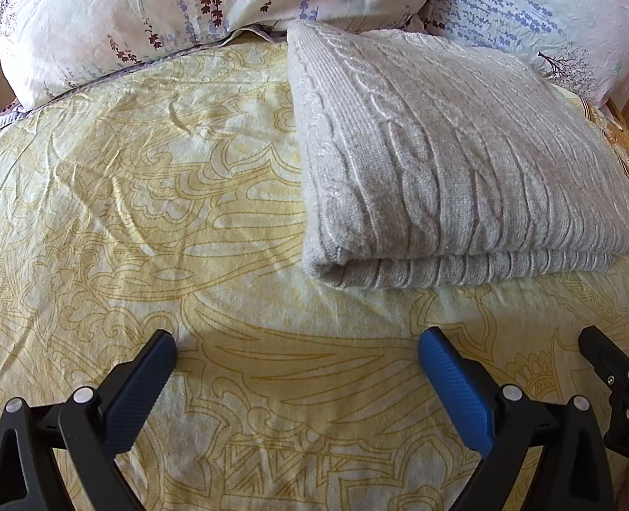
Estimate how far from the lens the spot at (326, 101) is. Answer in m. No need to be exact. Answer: I'd say 0.11 metres.
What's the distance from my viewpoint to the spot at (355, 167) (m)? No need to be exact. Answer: I'd estimate 0.10 metres.
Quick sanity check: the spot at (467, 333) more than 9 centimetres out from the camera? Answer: Yes
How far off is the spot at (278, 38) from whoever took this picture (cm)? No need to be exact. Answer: The depth is 26 centimetres.
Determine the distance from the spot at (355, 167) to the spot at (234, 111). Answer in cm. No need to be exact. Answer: Around 14 centimetres.
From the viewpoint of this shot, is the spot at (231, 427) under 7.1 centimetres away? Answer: No
